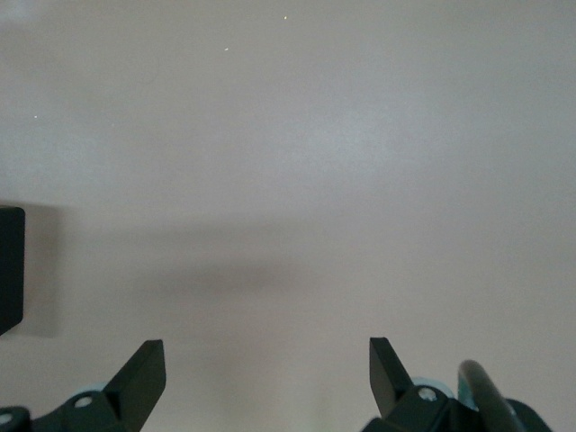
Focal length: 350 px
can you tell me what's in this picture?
it's a plain, pale greyish surface with soft shadows, a black object cut off at the left edge, and two dark gripper fingers at the bottom.
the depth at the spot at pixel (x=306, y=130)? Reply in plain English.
23.9 inches, roughly.
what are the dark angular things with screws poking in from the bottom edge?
they look like the fingers of the gripper the camera is on.
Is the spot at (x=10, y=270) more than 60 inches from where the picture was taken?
No
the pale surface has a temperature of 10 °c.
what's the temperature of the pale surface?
10 °c
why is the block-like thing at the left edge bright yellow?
it's not yellow, it's black.
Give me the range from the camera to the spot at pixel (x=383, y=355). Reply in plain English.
Approximately 5.2 inches.
